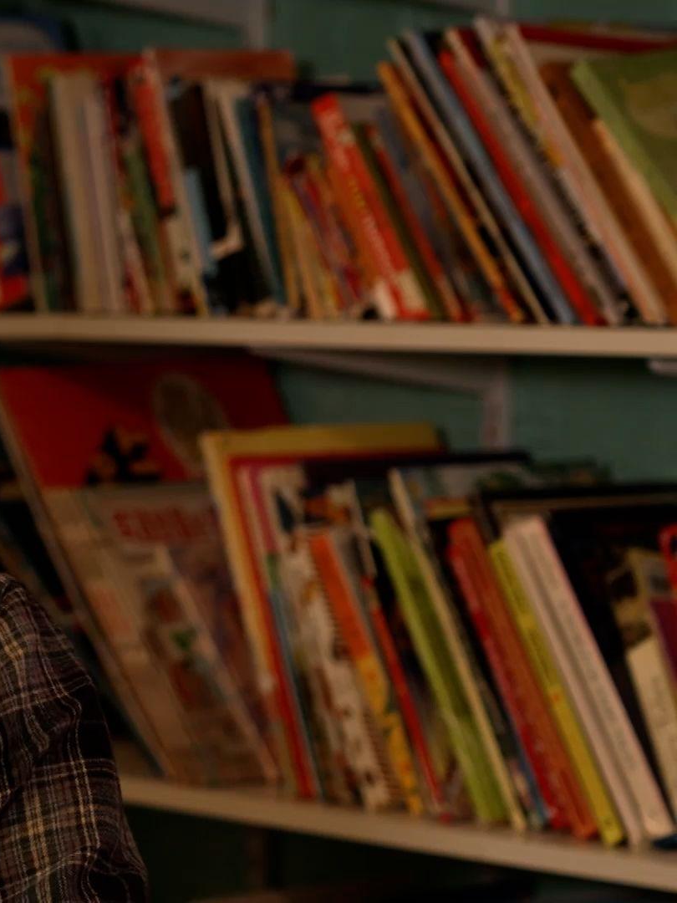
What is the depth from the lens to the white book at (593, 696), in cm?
208.0
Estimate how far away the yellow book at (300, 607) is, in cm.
227.3
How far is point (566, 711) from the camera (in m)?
2.10
